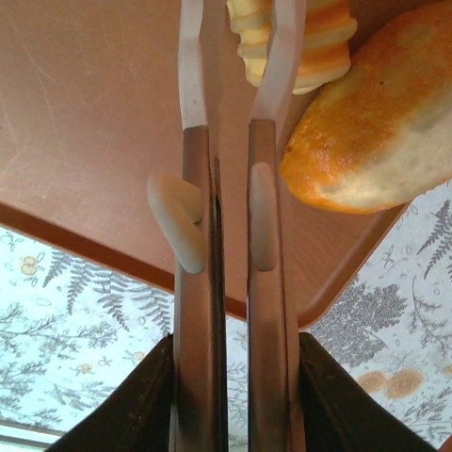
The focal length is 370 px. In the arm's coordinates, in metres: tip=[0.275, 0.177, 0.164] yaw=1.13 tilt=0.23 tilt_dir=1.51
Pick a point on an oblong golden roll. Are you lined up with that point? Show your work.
Oblong golden roll: at (406, 104)
Spot straight below the gripper: (236, 352)
Gap right in the picture: about 0.105 m
Gap up in the picture: about 0.053 m
Picture right, in the arm's axes = (cos(yaw), sin(yaw)) = (cos(1.13), sin(1.13)) = (0.427, 0.904)
Picture up, in the arm's axes = (-sin(yaw), cos(yaw)) = (-0.904, 0.427)
Move = gap right * picture right + gap up * picture up = 0.105 * (0.427, 0.904) + 0.053 * (-0.904, 0.427) = (-0.003, 0.118) m
New position = tip + move = (0.275, 0.177) + (-0.003, 0.118) = (0.272, 0.295) m
Length of the move = sqrt((-0.003)^2 + 0.118^2) = 0.118 m
Lined up (within 0.02 m)? 0.118 >= 0.02, so no
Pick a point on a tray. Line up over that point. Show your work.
Tray: at (49, 113)
Spot straight below the gripper: (236, 352)
Gap right in the picture: about -0.070 m
Gap up in the picture: about 0.052 m
Picture right, in the arm's axes = (cos(yaw), sin(yaw)) = (cos(1.13), sin(1.13)) = (0.427, 0.904)
Picture up, in the arm's axes = (-sin(yaw), cos(yaw)) = (-0.904, 0.427)
Move = gap right * picture right + gap up * picture up = -0.070 * (0.427, 0.904) + 0.052 * (-0.904, 0.427) = (-0.077, -0.041) m
New position = tip + move = (0.275, 0.177) + (-0.077, -0.041) = (0.198, 0.136) m
Length of the move = sqrt((-0.077)^2 + (-0.041)^2) = 0.087 m
Lined up to begin with (within 0.02 m)? 0.087 >= 0.02, so no
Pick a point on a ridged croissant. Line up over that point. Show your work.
Ridged croissant: at (330, 48)
Spot straight below the gripper: (236, 352)
Gap right in the picture: about 0.079 m
Gap up in the picture: about 0.080 m
Picture right, in the arm's axes = (cos(yaw), sin(yaw)) = (cos(1.13), sin(1.13)) = (0.427, 0.904)
Picture up, in the arm's axes = (-sin(yaw), cos(yaw)) = (-0.904, 0.427)
Move = gap right * picture right + gap up * picture up = 0.079 * (0.427, 0.904) + 0.080 * (-0.904, 0.427) = (-0.039, 0.106) m
New position = tip + move = (0.275, 0.177) + (-0.039, 0.106) = (0.236, 0.283) m
Length of the move = sqrt((-0.039)^2 + 0.106^2) = 0.113 m
Lined up to begin with (within 0.02 m)? 0.113 >= 0.02, so no
